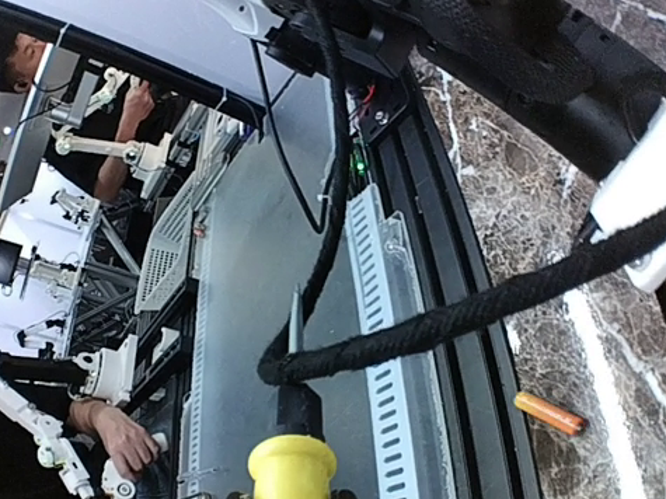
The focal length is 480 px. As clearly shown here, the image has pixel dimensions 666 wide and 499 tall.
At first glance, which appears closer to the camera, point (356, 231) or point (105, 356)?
point (356, 231)

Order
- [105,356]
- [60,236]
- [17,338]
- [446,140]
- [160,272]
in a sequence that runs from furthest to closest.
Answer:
[60,236]
[17,338]
[160,272]
[105,356]
[446,140]

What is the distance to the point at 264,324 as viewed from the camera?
0.541 metres

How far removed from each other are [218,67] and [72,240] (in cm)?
327.2

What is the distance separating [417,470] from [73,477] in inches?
21.31

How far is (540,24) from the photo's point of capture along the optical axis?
0.415 ft

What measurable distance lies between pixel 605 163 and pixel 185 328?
72.4 cm

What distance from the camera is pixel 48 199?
3.412 metres

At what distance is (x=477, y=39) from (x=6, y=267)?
10.447ft

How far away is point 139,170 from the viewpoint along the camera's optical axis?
1.282 m

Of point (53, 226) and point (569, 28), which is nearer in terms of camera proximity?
point (569, 28)

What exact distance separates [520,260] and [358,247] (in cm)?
17.6

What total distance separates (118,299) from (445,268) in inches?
134.30

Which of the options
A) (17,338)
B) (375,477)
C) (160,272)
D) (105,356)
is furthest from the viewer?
(17,338)

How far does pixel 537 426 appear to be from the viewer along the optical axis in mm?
241

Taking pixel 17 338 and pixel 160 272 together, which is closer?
pixel 160 272

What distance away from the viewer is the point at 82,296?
117.29 inches

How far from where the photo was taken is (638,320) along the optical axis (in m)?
0.214

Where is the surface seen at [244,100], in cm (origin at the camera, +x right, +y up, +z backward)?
(-14.1, 24.4, -75.0)

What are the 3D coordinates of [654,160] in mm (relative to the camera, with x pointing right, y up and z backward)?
(90, 25, -113)

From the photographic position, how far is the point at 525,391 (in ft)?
0.843

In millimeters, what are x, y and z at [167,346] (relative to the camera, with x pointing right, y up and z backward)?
(-280, -165, -771)

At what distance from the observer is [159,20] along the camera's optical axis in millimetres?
625
